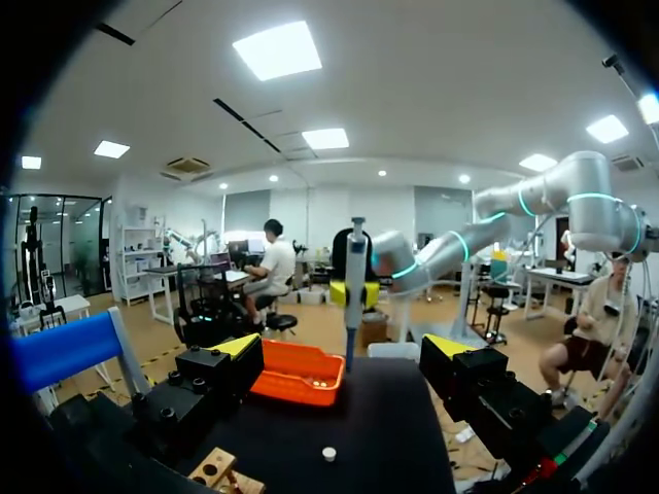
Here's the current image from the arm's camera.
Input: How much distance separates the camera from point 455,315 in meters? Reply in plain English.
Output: Estimated at 2.97 m.
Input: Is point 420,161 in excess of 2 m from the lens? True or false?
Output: True
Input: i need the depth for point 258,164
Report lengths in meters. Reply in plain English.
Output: Point 258,164 sits about 3.76 m away.
